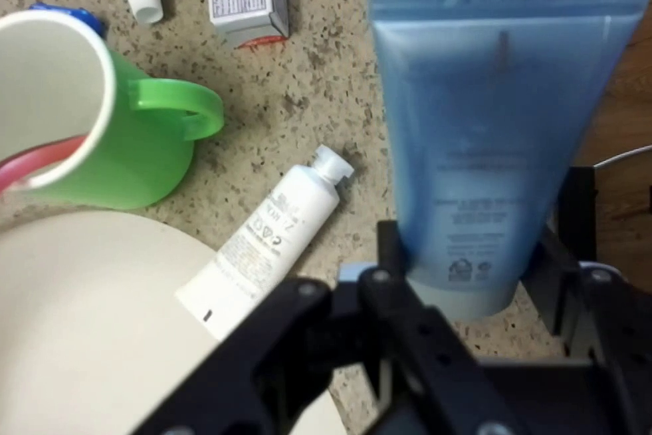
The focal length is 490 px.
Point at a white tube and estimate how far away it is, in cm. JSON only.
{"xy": [267, 243], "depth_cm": 24.3}
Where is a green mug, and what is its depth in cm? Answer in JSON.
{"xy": [154, 149], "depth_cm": 23.4}
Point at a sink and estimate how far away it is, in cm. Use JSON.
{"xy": [75, 335], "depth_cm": 27.9}
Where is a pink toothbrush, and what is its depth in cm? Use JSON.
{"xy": [42, 157], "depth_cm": 19.7}
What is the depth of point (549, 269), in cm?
14.0
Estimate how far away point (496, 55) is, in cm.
9.1
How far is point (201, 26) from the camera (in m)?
0.296
